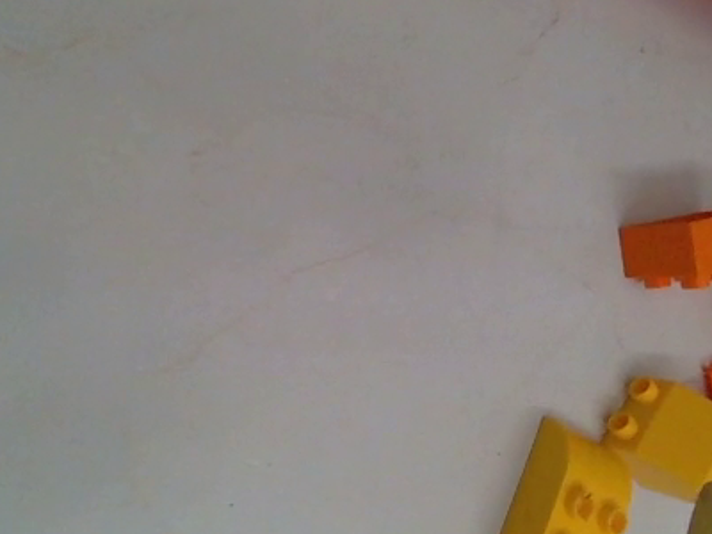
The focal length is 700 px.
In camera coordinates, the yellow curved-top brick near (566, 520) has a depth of 8.9 in.
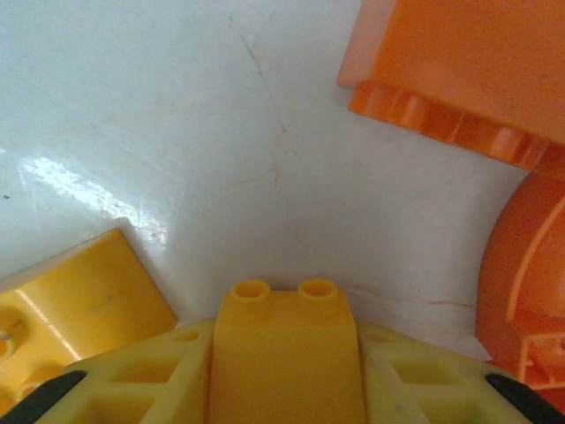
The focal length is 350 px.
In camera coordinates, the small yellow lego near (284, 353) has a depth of 2.9 in.
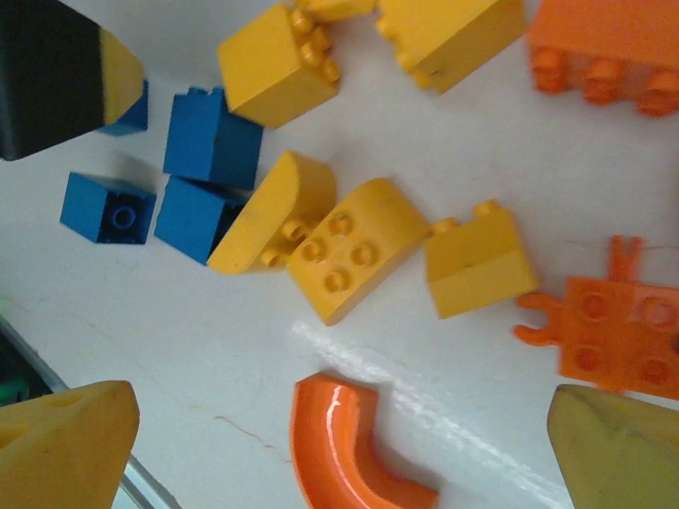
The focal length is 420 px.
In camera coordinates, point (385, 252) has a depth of 6.2 in.
